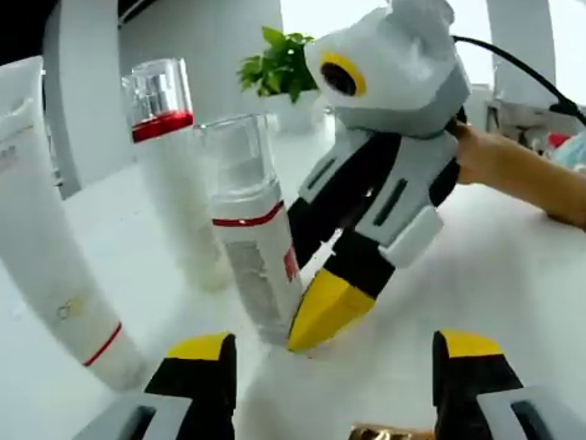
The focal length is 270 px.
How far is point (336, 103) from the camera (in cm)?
14.8
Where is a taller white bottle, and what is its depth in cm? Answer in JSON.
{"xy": [179, 178], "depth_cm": 15.4}
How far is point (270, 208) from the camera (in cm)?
11.2
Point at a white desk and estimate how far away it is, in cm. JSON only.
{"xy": [544, 311], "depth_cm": 12.3}
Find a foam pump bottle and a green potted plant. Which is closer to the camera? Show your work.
Foam pump bottle: pixel (256, 235), depth ~ 11.2 cm
Green potted plant: pixel (279, 62), depth ~ 73.5 cm
Comparison: 11.2 < 73.5
Closer: foam pump bottle
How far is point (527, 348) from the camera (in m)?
0.106
